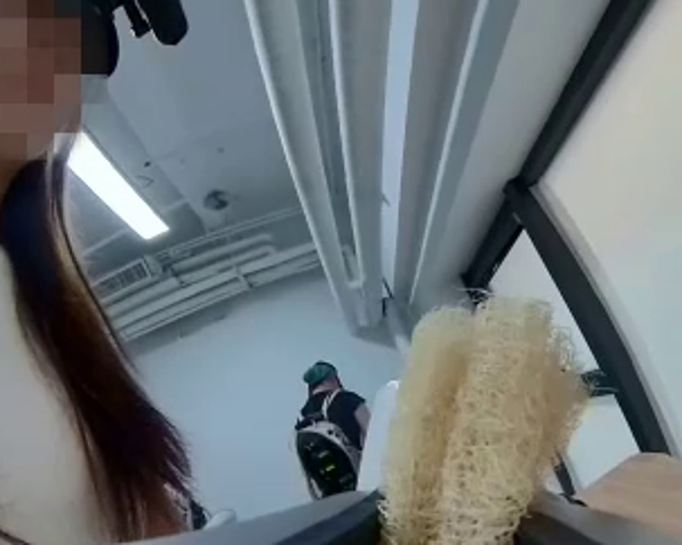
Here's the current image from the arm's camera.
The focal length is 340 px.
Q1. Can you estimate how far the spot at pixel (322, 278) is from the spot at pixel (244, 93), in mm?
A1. 1674 millimeters.

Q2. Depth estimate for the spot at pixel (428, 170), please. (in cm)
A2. 128.5 centimeters.

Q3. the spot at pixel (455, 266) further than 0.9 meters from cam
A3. Yes.

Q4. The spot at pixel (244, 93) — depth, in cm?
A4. 205.1 centimeters.

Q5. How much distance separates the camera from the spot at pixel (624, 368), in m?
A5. 0.856 meters.

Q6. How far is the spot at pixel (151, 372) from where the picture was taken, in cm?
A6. 295.3 centimeters.

